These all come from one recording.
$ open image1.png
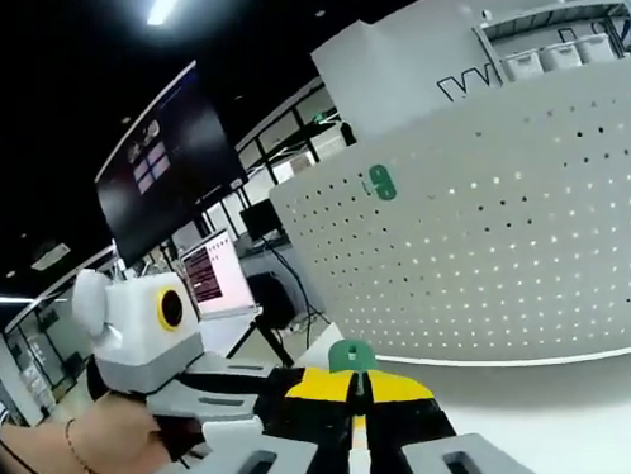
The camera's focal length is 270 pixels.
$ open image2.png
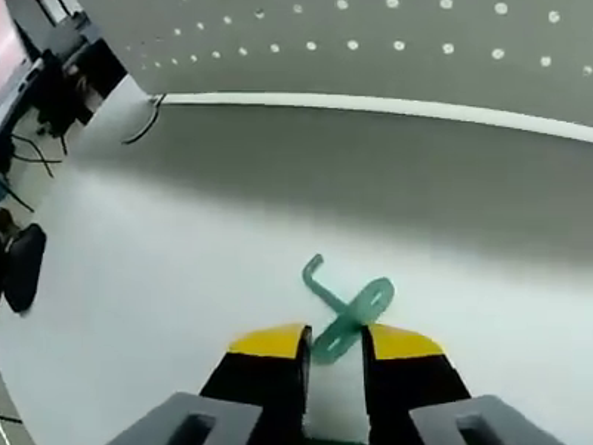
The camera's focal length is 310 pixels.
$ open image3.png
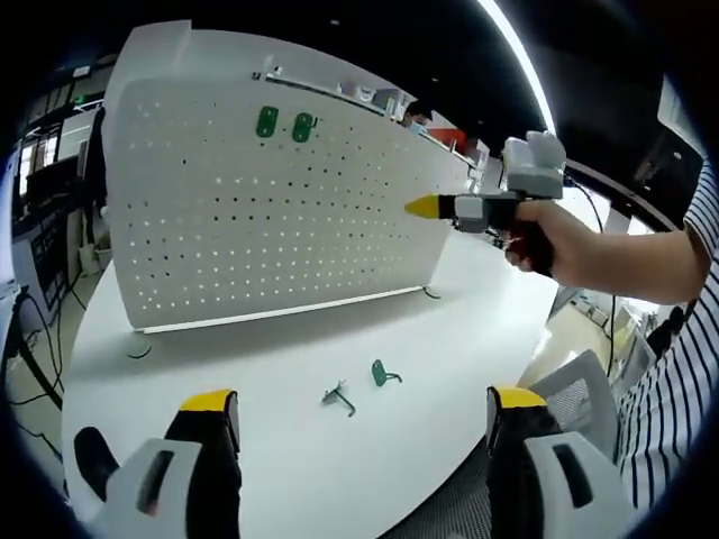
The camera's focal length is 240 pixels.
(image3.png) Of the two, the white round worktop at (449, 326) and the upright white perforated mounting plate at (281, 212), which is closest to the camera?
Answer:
the upright white perforated mounting plate
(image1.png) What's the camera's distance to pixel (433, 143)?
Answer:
~249mm
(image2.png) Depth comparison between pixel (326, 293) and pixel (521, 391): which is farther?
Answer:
pixel (326, 293)
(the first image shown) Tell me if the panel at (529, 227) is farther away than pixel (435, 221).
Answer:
no
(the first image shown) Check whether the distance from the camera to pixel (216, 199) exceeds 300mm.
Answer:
yes
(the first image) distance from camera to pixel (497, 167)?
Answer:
~214mm
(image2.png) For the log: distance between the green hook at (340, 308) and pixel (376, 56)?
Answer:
~130mm
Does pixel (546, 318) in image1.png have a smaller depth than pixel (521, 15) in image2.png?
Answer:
no
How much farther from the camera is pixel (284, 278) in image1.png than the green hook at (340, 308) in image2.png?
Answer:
2507mm
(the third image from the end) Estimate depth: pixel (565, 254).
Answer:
~191mm
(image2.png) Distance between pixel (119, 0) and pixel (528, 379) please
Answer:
~342mm
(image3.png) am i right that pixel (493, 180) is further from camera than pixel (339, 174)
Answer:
yes
